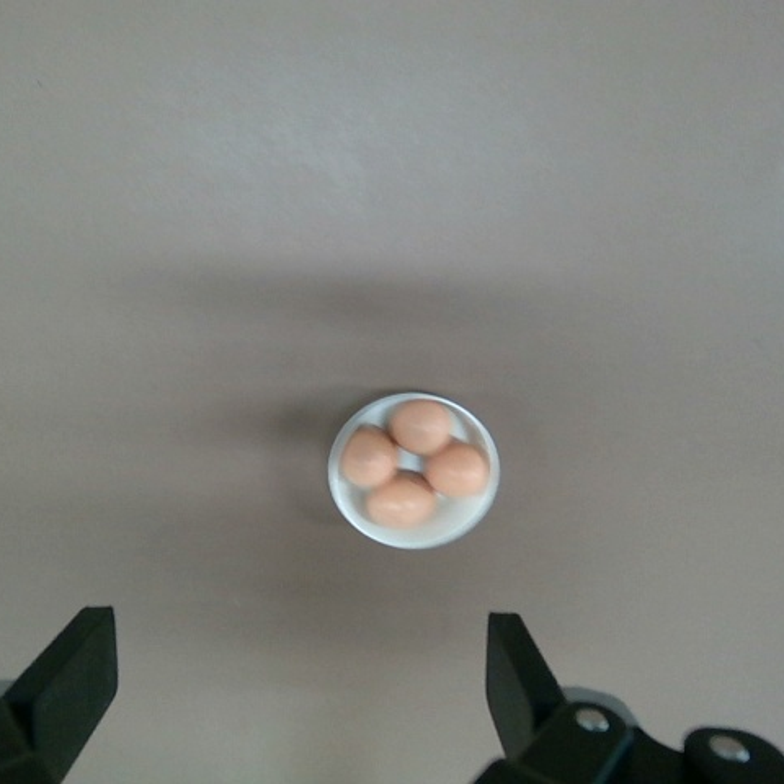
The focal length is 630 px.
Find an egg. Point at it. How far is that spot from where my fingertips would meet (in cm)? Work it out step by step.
Where the fingertips would meet: pixel (307, 624), depth ≈ 16.4 cm
Egg: pixel (422, 423), depth ≈ 44.1 cm
Forward = object depth - fingertip depth = 44.1 - 16.4 = 27.7 cm
Right of the fingertips ≈ 6.2 cm
Down from the fingertips ≈ -3.9 cm
Distance = sqrt(forward^2 + right^2 + down^2) = sqrt(27.7^2 + 6.2^2 + (-3.9)^2) = 28.7 cm
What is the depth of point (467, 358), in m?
0.482
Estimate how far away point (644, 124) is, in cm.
43.8
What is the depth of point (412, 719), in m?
0.572
